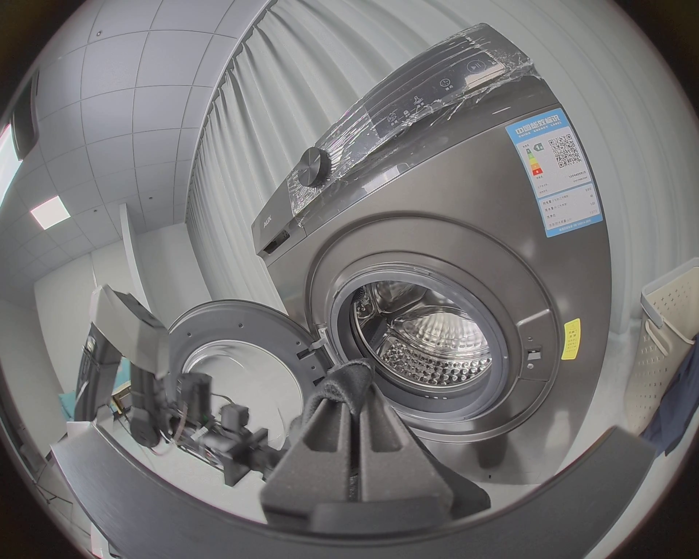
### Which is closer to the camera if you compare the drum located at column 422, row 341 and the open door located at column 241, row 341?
open door

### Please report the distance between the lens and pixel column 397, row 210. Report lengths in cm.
21.8

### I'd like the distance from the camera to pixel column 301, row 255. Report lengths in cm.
36.0

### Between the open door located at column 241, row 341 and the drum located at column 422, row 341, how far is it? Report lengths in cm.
52.8

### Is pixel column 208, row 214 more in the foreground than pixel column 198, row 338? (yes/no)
No.

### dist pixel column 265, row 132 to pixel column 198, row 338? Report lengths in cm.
132.2

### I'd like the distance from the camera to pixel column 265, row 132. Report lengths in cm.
100.5

